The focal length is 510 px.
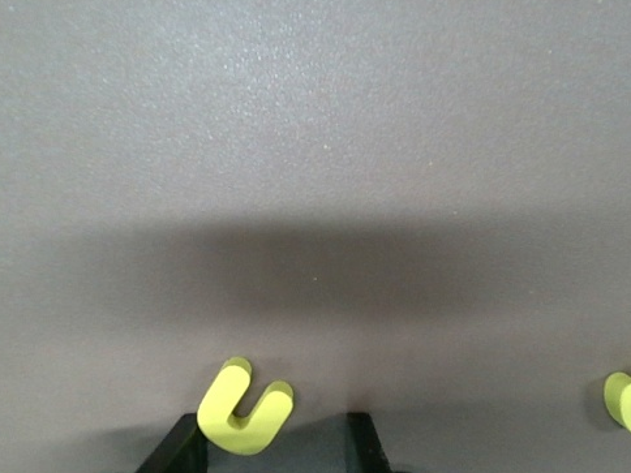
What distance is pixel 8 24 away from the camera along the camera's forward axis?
0.13 metres

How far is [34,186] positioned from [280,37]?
0.08 metres

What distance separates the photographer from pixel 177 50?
0.14 metres

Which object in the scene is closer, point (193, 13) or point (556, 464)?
point (193, 13)

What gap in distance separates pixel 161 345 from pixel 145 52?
0.268ft

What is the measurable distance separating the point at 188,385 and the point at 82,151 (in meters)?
0.07

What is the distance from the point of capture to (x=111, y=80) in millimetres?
135

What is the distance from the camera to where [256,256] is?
0.14 meters

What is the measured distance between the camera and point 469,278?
14.6 centimetres

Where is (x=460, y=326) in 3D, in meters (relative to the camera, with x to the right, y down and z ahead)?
(0.042, 0.026, 0.148)

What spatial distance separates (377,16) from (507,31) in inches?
1.40

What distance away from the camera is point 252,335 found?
0.478 ft

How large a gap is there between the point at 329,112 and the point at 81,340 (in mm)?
96

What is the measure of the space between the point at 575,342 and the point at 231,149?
115mm

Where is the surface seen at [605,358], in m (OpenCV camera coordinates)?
(0.087, 0.037, 0.151)

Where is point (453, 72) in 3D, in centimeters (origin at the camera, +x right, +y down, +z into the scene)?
(3.7, -4.5, 13.9)

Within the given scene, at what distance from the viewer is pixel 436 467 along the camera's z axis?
15.3cm

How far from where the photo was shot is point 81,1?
13.2cm

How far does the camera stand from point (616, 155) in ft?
0.47
